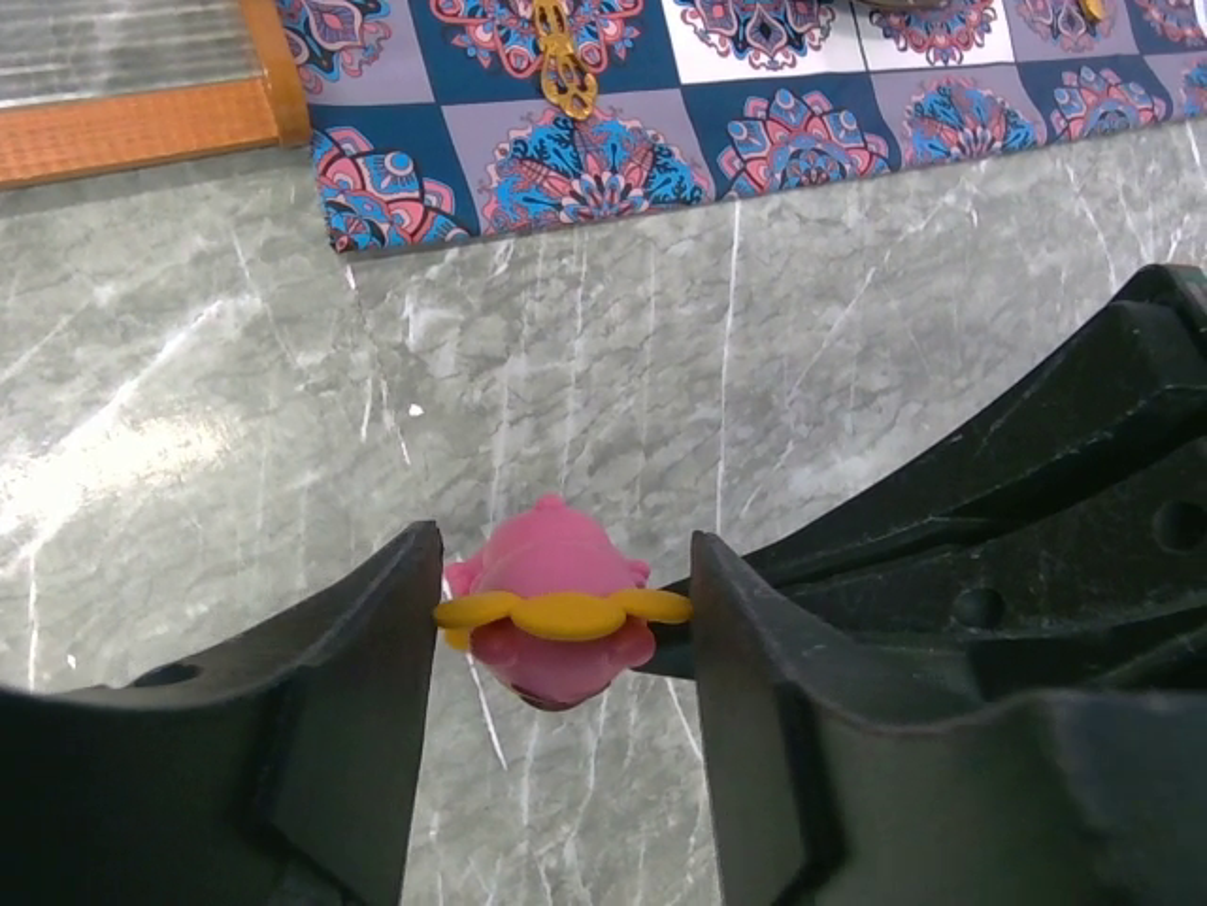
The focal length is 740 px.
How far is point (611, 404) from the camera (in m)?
0.322
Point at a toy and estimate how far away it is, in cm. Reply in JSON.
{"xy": [551, 604], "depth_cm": 14.0}
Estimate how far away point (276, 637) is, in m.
0.088
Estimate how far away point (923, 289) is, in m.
0.393
